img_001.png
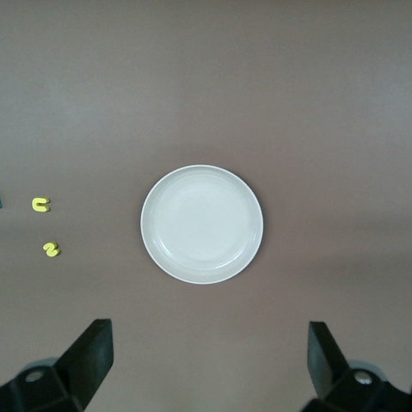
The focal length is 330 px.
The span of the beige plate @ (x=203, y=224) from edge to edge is 0.200 m.
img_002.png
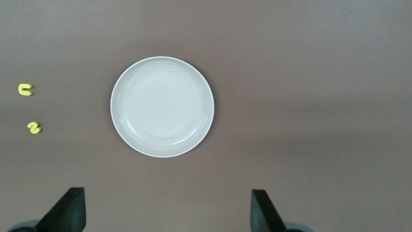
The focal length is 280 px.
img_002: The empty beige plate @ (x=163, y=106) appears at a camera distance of 0.558 m.
